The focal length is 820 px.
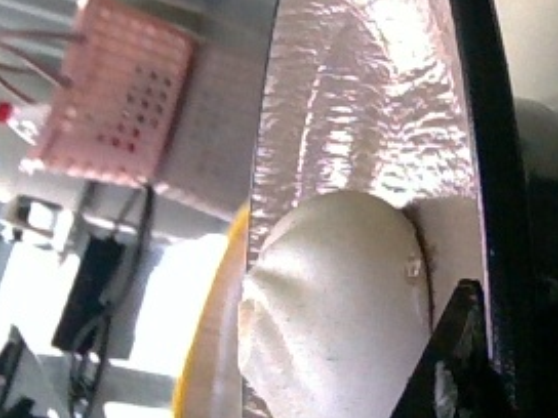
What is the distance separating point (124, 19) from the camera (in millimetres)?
1210

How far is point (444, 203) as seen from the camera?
16.2cm

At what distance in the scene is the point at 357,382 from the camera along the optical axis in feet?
0.52

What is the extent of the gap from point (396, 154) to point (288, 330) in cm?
5.0

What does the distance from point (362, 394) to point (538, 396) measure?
0.271 feet

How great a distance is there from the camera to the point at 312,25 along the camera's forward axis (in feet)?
0.74

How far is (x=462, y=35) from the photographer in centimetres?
8.8

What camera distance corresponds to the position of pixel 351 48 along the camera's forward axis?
208 mm

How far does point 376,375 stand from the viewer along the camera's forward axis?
15.7 cm

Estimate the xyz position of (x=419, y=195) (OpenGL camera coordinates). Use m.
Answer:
(0.030, 0.003, -0.175)

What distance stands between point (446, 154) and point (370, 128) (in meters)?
0.05

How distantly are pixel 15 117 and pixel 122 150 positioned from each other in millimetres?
145

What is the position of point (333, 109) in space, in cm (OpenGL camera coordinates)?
(1.5, 2.8, -22.6)

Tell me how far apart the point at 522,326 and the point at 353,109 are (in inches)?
5.54

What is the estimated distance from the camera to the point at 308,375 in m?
0.16

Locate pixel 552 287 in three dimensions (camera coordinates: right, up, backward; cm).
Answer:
(3.0, -0.9, -8.8)

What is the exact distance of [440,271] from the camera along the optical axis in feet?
0.53

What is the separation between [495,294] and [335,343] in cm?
8.2
